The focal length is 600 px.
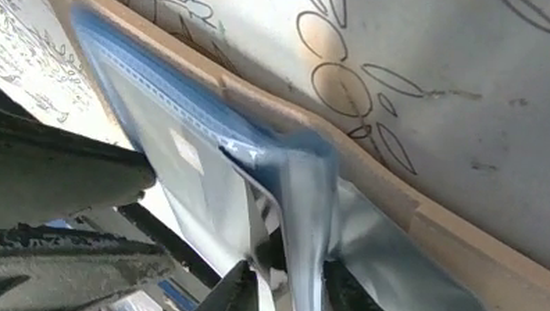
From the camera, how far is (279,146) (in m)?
0.110

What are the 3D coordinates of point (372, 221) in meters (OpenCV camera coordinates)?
(0.018, 0.012, 0.111)

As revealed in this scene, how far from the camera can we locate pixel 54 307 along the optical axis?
14.7 centimetres

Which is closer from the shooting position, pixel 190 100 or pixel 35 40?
pixel 190 100

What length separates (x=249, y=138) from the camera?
113 mm

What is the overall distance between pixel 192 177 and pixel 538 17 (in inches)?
3.76

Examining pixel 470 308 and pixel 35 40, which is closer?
pixel 470 308

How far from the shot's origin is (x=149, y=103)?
0.444ft

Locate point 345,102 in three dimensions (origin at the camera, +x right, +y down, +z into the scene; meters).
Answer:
(0.012, -0.009, 0.101)

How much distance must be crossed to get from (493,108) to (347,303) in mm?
47

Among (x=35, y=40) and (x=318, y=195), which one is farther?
(x=35, y=40)

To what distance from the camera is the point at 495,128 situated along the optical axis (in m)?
0.080

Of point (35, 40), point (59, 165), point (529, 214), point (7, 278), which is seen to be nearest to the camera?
point (529, 214)

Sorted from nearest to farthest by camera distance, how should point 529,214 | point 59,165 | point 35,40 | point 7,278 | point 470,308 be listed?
point 529,214, point 470,308, point 7,278, point 59,165, point 35,40

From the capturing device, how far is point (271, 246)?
136 millimetres

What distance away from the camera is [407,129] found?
0.308 ft

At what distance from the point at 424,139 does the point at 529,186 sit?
1.7 centimetres

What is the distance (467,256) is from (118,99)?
93 mm

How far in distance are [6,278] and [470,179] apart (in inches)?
3.97

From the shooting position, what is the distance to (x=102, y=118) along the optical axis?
0.680 ft

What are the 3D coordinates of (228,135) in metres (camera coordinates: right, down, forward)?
(-0.009, -0.004, 0.116)

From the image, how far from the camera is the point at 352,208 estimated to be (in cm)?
11.4
